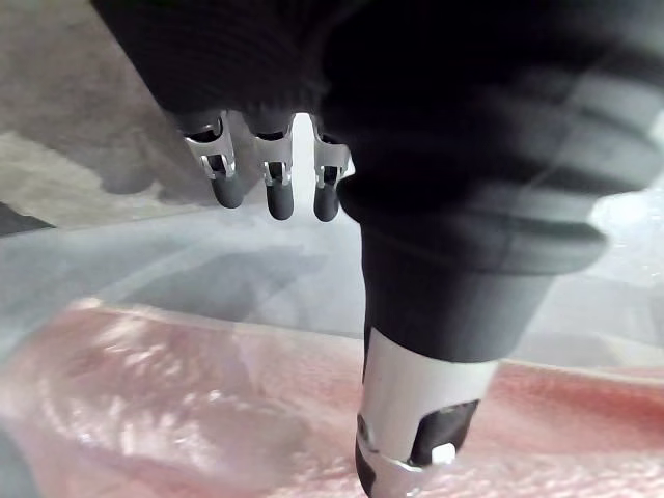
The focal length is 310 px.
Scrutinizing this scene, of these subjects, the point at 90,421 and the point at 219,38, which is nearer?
the point at 219,38

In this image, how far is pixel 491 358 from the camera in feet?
0.207

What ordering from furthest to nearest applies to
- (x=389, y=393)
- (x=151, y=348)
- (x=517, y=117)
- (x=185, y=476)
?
(x=151, y=348) > (x=185, y=476) > (x=389, y=393) > (x=517, y=117)

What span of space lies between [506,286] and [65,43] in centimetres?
14.4

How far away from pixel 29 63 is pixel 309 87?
105mm

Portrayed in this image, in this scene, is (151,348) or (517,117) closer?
(517,117)

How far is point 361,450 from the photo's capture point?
8.9cm

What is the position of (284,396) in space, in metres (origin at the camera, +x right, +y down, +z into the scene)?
(-0.032, 0.080, 0.181)

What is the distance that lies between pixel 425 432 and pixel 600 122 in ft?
0.225

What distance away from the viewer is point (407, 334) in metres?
0.066

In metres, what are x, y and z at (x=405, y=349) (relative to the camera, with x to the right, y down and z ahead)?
(0.014, 0.019, 0.067)

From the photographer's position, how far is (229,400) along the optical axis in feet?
0.604

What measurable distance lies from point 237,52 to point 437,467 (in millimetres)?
109

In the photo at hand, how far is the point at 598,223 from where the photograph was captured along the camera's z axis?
0.217m

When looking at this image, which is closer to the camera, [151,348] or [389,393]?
[389,393]

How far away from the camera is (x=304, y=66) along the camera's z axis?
0.063 metres

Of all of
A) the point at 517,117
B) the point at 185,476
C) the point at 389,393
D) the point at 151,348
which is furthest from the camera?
the point at 151,348

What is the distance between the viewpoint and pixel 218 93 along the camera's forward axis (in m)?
0.083

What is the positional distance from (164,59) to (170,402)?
0.182m

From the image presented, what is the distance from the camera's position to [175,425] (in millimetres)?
179

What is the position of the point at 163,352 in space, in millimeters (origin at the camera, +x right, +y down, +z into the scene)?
(-113, 60, 200)

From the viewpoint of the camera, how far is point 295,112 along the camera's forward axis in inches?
3.40

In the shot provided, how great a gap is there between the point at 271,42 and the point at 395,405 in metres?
0.082
